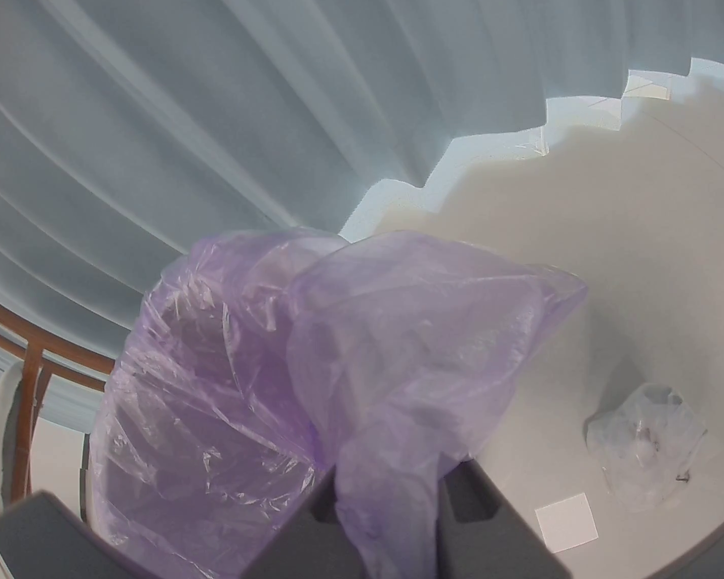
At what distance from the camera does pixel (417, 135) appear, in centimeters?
roughly 38.0 cm

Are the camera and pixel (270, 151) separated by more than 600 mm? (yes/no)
no

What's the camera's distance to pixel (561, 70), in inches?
roughly 10.4 in

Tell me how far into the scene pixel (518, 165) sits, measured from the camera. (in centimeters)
roughly 33.1 cm

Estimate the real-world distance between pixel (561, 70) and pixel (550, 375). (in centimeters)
roughly 46.1 cm

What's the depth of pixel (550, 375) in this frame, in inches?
roughly 8.2 in

